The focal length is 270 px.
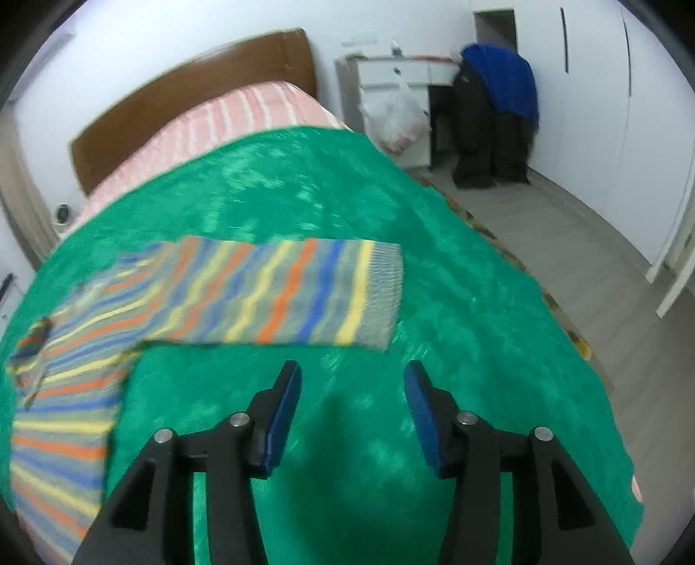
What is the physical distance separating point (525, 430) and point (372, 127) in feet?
4.79

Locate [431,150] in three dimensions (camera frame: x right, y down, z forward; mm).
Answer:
(529, -966, 1490)

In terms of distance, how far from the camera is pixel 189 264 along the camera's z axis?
0.27 metres

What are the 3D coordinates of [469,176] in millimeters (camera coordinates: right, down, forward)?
(729, -749, 1400)

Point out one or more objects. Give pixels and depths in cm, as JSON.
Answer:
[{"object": "ribbed grey hem", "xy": [385, 295], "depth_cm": 19.3}, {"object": "brown wooden headboard", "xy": [196, 95], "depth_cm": 106.1}]

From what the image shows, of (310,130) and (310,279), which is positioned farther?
(310,130)

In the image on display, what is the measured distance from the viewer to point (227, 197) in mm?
383

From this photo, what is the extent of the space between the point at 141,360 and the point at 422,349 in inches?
9.92

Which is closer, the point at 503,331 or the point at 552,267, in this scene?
the point at 503,331

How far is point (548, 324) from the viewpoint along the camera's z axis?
20.5cm

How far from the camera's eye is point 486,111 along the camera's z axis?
3.654 feet

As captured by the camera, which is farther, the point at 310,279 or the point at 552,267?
the point at 552,267

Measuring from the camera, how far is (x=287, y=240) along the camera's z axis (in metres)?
0.26

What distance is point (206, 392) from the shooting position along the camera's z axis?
0.550 feet

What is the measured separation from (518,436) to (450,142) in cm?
191.4

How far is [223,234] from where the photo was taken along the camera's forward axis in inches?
11.86

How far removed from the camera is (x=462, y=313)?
0.666 feet

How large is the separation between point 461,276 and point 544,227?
4.386 feet
